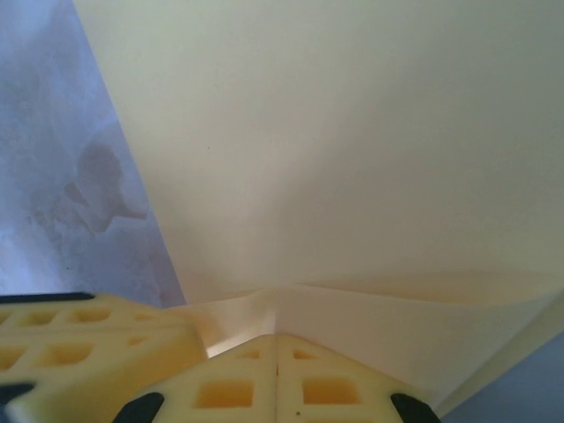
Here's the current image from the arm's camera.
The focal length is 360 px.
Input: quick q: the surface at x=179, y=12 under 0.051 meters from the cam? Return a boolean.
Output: false
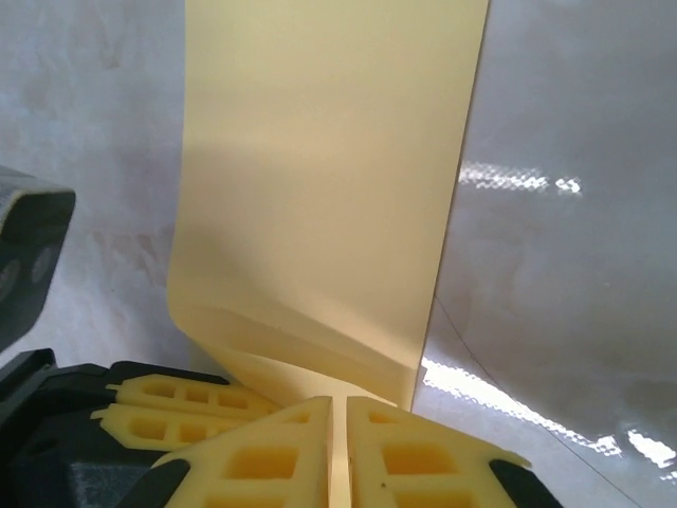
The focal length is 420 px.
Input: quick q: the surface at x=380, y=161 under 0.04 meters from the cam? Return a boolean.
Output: false
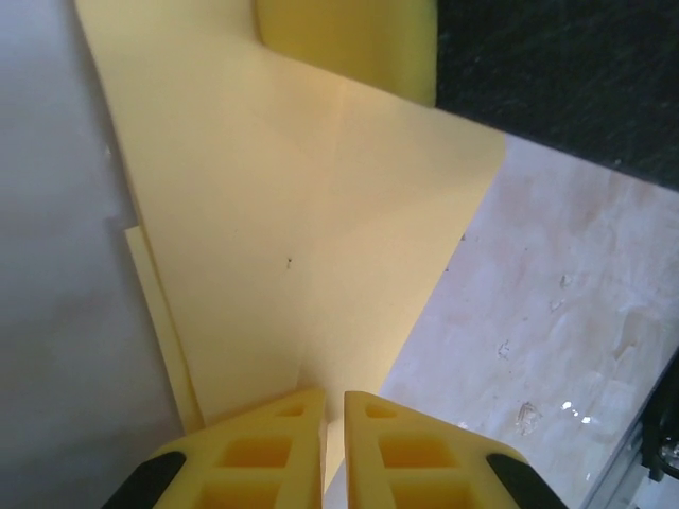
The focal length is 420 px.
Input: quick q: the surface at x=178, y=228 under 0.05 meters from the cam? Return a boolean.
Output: false
